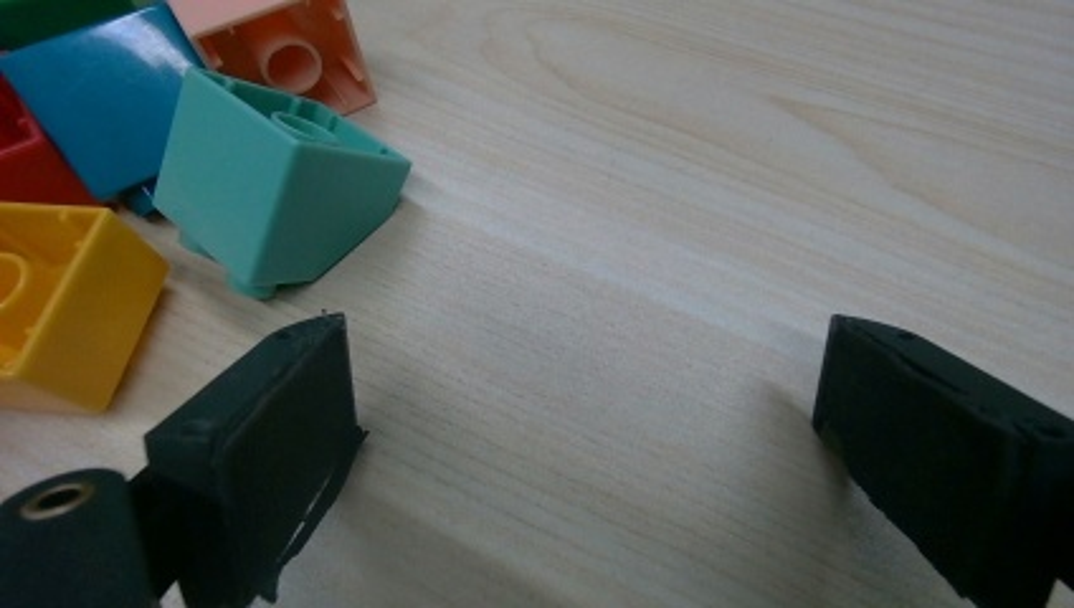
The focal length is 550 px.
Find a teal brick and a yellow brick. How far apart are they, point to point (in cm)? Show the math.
Teal brick: at (272, 171), depth ≈ 9.5 cm
Yellow brick: at (62, 305), depth ≈ 8.8 cm
Gap in the image plane ≈ 3.8 cm
Depth gap = 9.5 − 8.8 = 0.7 cm
Straight-line distance = √(gap in the image plane² + depth gap²) = √(3.8² + 0.7²) = 3.9 cm
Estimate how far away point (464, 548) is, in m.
0.091
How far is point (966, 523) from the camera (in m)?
0.061
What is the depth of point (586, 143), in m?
0.134
